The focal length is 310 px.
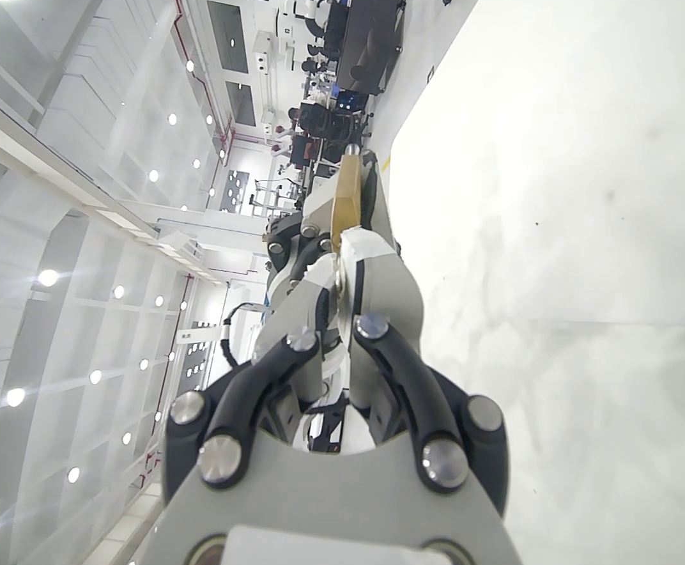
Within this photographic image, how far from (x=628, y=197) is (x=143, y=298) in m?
5.828

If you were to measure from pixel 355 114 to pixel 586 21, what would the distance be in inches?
183.51

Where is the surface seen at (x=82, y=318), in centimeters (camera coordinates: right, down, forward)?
(-324.2, 47.0, 356.8)

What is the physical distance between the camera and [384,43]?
10.601ft

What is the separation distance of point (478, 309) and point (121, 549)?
20.764 feet

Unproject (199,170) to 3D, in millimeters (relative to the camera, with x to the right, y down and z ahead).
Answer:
(-2675, -2126, 5418)

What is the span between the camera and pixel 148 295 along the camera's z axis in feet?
16.679

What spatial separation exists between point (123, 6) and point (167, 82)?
1235 mm

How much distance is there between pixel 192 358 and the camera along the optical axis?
5857mm

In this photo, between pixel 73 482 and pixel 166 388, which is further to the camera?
pixel 166 388

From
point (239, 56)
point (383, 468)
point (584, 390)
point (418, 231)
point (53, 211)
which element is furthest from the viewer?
point (239, 56)

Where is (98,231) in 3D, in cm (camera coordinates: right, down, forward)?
(-315.1, -64.6, 361.7)

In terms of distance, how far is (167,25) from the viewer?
3534 millimetres

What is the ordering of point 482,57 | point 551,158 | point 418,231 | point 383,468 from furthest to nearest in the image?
point 418,231, point 482,57, point 551,158, point 383,468

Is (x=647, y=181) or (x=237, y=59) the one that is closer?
(x=647, y=181)

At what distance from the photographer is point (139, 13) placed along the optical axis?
10.292 feet

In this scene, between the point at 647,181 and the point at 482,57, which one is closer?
the point at 647,181

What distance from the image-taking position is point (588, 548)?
186mm

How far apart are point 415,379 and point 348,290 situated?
0.040 meters

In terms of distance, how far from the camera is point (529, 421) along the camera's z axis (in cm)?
24.4

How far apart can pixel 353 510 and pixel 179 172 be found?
6177 millimetres

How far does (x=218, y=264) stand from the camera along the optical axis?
5876mm

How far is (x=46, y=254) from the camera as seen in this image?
295.2cm
